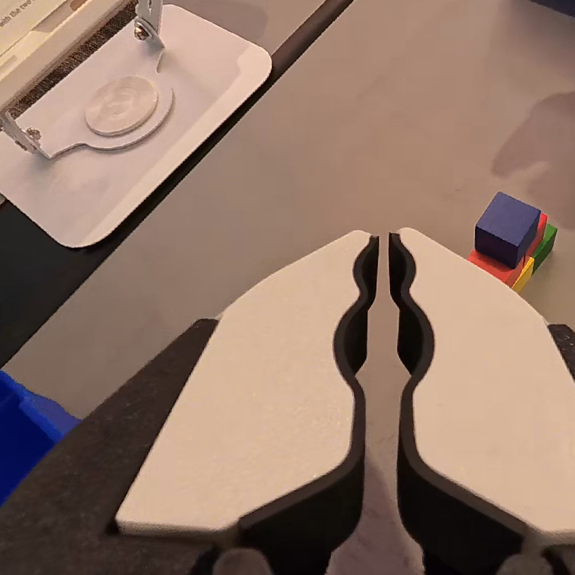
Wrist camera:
Query: Which one's further back, the spot at x=437, y=510 or the spot at x=233, y=134?
Result: The spot at x=233, y=134
Query: Range to the spot at x=469, y=442, in cm?
Result: Around 7.2 cm
Query: Which of the spot at x=23, y=489 and the spot at x=417, y=75 is the camera farther from?
Result: The spot at x=417, y=75
Query: Next, the distance between the spot at x=469, y=442 and the spot at x=417, y=75. (in cm)
Result: Around 40.1 cm
Query: Which lies at the greater depth: the spot at x=0, y=419 or the spot at x=354, y=302?
Result: The spot at x=0, y=419
